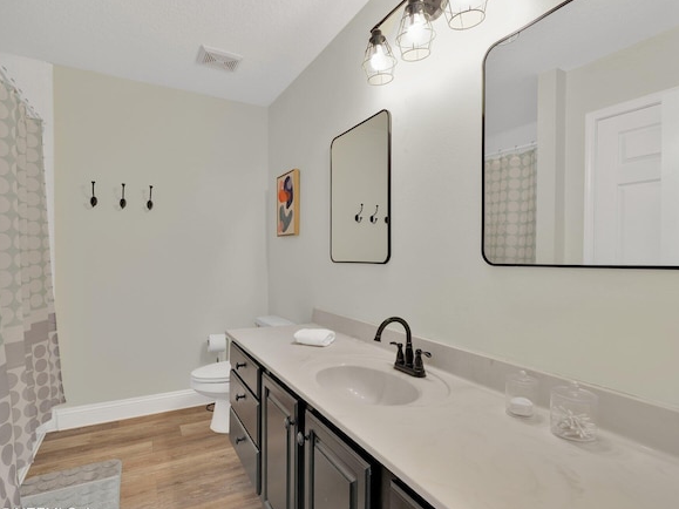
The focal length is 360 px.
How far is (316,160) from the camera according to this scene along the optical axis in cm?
232

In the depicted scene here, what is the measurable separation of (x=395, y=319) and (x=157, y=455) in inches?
72.7

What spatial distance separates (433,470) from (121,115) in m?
2.96

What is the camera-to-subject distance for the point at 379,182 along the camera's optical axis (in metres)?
1.71

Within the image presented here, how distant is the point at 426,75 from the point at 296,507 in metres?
1.67

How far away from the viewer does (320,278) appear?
2.25 metres

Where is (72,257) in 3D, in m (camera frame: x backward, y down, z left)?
(-2.45, 0.02, 1.85)

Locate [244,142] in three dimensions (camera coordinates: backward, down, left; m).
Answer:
(-3.03, -0.95, 0.80)

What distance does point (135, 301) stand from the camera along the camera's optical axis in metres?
2.65

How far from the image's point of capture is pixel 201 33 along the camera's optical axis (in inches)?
81.3

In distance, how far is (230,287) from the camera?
2978 millimetres

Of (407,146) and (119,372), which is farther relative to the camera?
(119,372)

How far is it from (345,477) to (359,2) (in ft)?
6.68

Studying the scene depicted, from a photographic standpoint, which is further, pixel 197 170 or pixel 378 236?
pixel 197 170

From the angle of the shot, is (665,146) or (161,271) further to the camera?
(161,271)

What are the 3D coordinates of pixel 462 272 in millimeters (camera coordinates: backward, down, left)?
(-1297, 66, -445)

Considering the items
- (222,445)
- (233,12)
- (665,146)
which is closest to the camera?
(665,146)

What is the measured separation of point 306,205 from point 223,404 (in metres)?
1.51

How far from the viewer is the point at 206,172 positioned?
2.88 metres

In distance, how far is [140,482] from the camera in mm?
1890

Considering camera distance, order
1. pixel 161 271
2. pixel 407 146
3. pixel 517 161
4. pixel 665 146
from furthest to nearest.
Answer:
pixel 161 271 → pixel 407 146 → pixel 517 161 → pixel 665 146

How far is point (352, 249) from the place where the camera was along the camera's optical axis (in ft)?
6.28

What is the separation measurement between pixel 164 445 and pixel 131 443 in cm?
22
